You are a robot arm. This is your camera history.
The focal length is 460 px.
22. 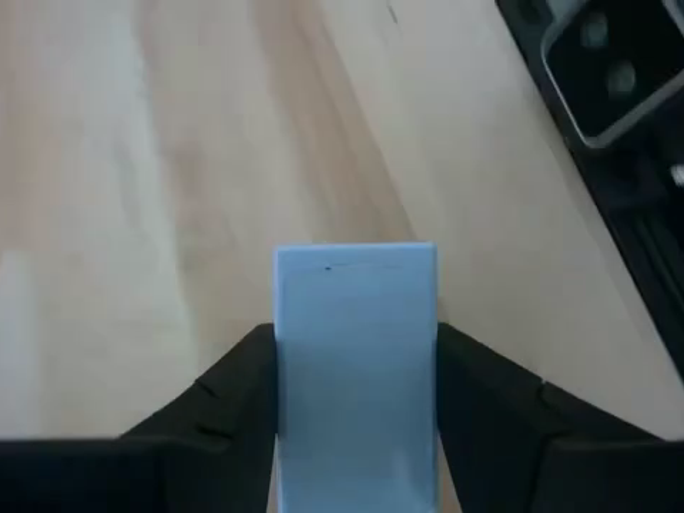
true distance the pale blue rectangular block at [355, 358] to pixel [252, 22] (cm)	13.4
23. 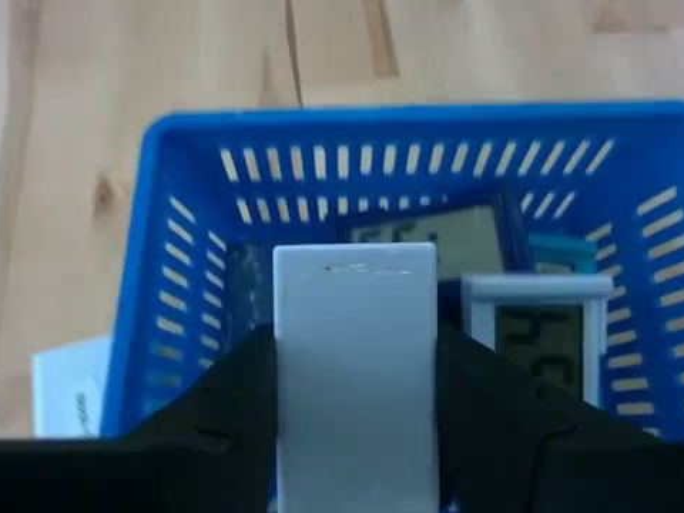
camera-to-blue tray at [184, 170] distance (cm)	13.1
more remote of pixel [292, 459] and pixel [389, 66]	pixel [389, 66]
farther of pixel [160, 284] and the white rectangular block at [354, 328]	pixel [160, 284]
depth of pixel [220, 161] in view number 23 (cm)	13.5
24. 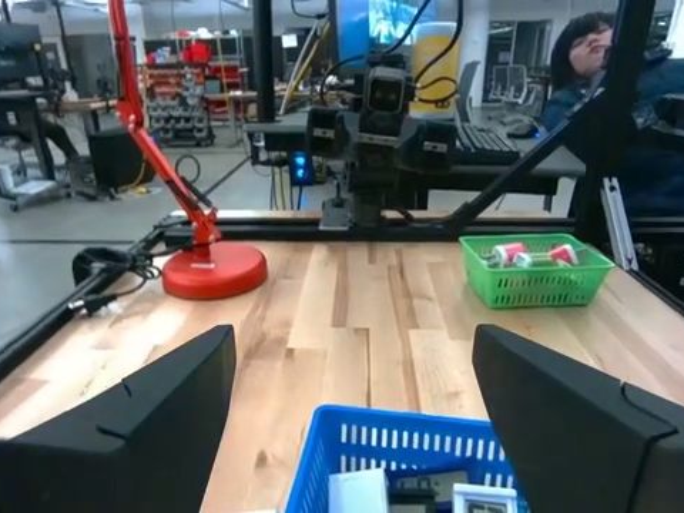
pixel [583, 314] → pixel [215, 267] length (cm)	46.5
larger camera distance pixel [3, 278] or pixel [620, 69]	pixel [3, 278]
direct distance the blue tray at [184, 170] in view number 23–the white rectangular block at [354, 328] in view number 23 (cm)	7.3
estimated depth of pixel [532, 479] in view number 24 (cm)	8.6
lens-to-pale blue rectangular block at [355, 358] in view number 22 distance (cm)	9.1
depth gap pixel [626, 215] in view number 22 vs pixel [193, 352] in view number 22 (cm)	2.4
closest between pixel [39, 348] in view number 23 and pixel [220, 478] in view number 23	pixel [220, 478] in view number 23
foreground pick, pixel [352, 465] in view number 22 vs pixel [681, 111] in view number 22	pixel [352, 465] in view number 22
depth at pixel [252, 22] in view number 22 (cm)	16.6
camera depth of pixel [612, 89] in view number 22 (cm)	14.2
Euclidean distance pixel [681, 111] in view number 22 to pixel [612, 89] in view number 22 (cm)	2.0
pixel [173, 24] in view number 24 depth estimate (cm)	457.8
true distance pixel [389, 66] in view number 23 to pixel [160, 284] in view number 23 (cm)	14.2
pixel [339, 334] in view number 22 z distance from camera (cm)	9.1
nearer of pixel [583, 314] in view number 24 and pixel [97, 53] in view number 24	pixel [583, 314] in view number 24
